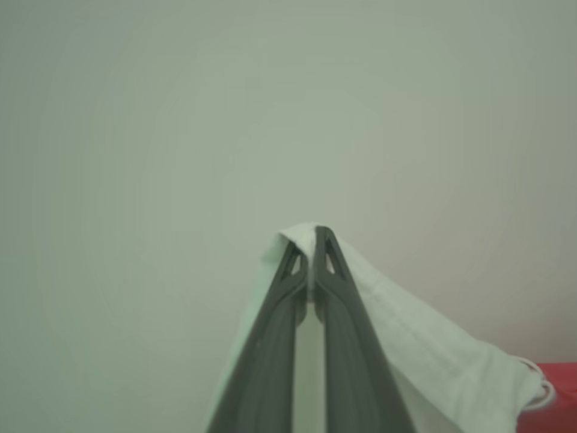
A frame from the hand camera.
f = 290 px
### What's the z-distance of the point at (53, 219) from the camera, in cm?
The point at (53, 219) sits about 25.1 cm away.

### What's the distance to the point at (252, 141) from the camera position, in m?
Somewhere near 0.324 m.

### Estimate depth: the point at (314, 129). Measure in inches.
Estimated at 13.0 in.

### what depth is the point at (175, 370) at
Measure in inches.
It's about 9.7 in away.

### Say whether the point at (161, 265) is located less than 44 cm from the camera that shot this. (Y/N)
Y

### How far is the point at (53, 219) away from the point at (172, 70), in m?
Roughly 0.181 m in a straight line.

